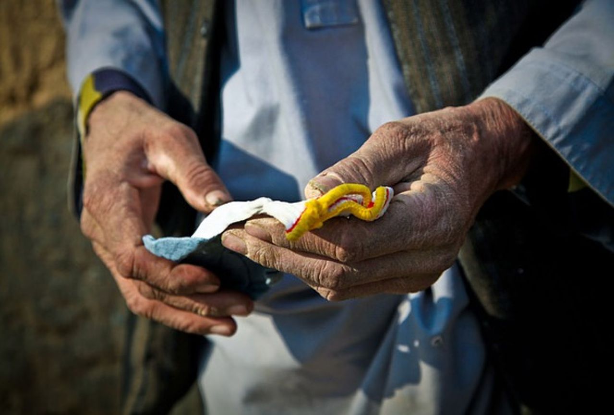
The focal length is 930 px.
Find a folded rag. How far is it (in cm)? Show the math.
Pixel: (277, 209)
Edges: (150, 252), (393, 193)
Size in the image = sqrt((393 - 150)^2 + (252 - 193)^2) = 250 px
Real size: about 15.0 cm
Distance from the camera = focal length * real size / size in the image = 930 * 15.0 / 250 = 55.8 cm
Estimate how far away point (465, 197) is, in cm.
57.9
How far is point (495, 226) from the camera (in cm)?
68.4
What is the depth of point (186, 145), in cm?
67.7
